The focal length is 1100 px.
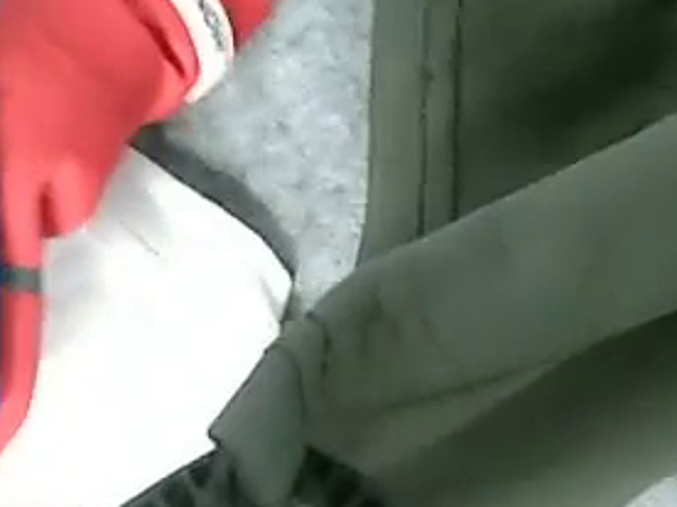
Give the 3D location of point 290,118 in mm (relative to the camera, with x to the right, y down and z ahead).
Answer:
(-10, -28, 230)

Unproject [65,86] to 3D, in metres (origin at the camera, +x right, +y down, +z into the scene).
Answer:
(-0.043, -0.026, 0.176)

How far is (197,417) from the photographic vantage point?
218 millimetres

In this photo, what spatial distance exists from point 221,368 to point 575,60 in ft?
0.294

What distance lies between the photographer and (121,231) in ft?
0.701

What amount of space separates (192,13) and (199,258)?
4.9cm

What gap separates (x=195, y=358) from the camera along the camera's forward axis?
0.712ft

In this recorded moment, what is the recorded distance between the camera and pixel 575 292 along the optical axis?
5.46 inches

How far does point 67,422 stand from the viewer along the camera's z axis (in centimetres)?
20.8

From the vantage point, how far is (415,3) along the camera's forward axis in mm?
210

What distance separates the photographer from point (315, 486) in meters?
0.123

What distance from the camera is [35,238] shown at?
0.565 feet

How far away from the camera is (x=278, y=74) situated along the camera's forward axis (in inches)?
8.99

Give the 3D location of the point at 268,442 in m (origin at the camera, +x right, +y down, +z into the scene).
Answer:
(-0.008, 0.022, 0.127)

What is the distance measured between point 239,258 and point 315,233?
0.018 metres

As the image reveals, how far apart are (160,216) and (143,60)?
40 mm
